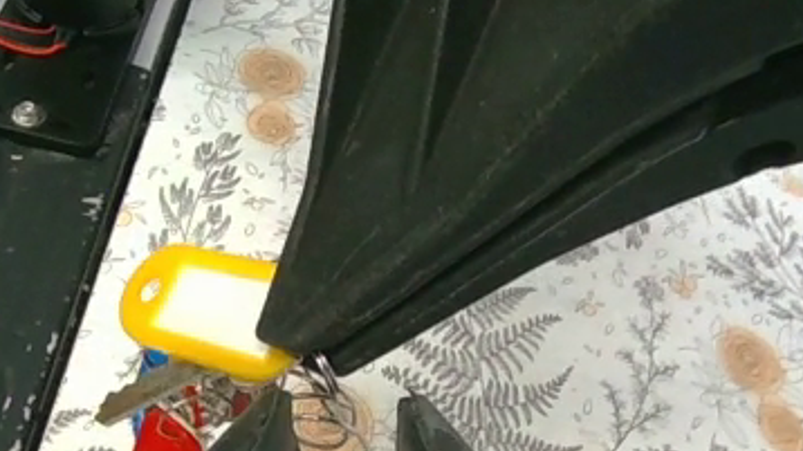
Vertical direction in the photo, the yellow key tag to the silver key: down.
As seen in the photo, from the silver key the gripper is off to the right.
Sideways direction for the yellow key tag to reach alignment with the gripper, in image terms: right.
